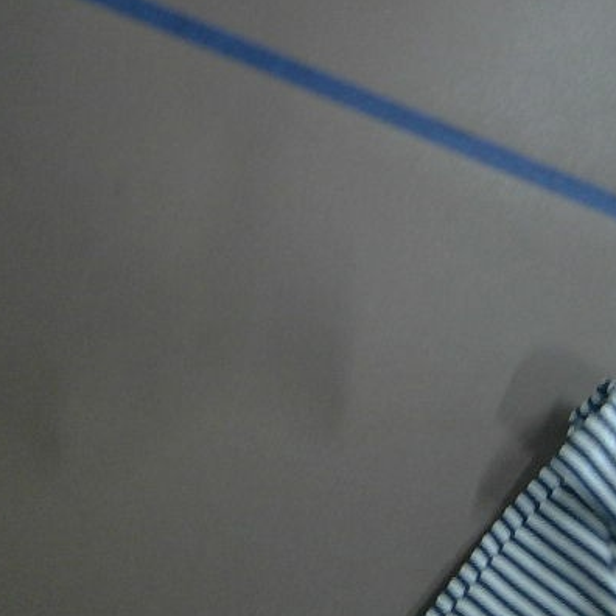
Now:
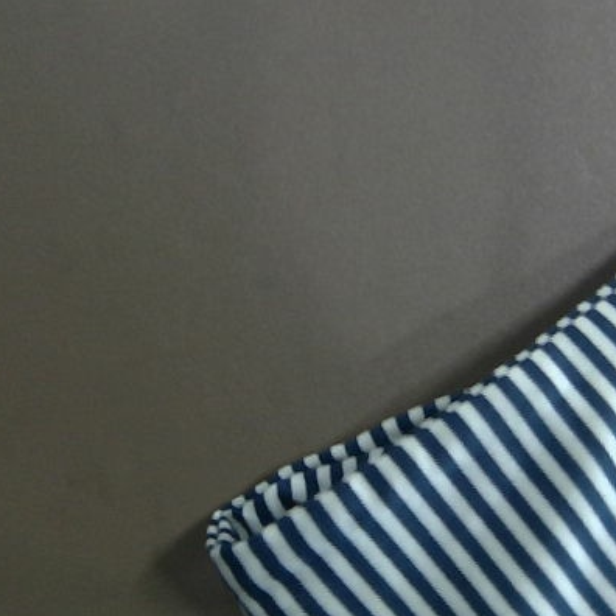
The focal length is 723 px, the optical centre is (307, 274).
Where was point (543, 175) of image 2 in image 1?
out of view
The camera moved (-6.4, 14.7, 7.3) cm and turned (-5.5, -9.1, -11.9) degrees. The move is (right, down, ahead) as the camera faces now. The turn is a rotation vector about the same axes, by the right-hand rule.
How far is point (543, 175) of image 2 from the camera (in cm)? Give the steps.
Match in image 1: out of view, so can't triangulate
Estimated depth ≈ 17.4 cm
